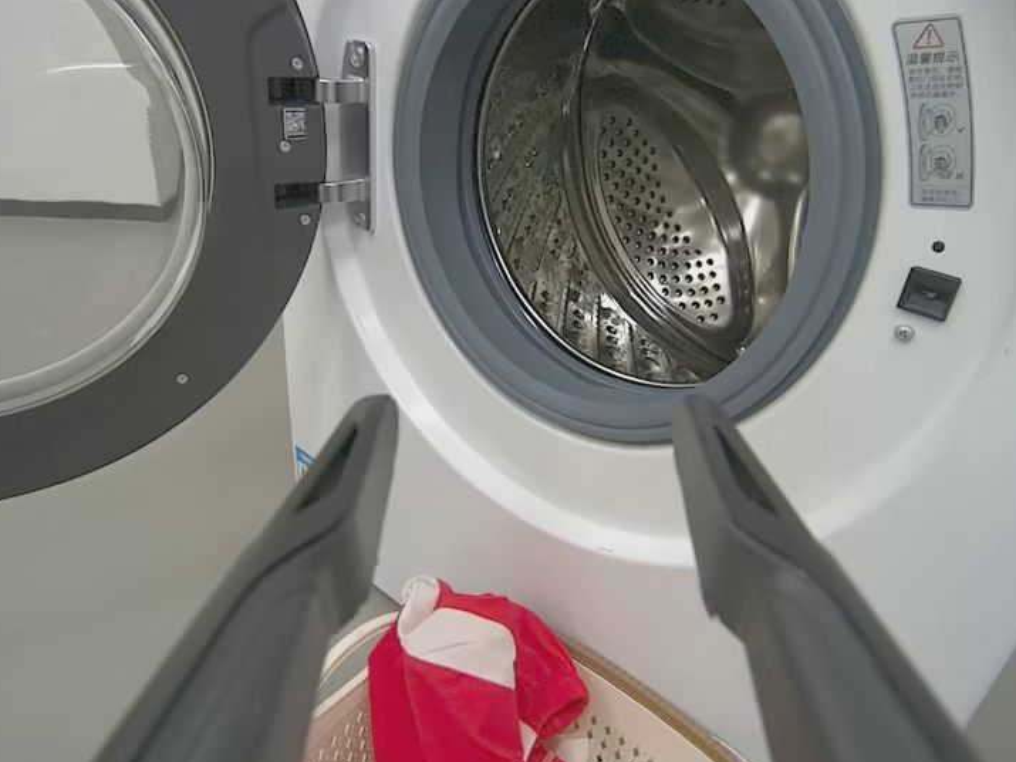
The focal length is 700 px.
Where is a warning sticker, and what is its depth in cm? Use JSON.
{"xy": [932, 50], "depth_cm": 30.3}
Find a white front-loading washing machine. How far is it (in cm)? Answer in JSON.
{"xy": [756, 100], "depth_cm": 70.0}
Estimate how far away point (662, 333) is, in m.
0.856
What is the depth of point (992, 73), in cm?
29.0
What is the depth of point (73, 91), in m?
0.403
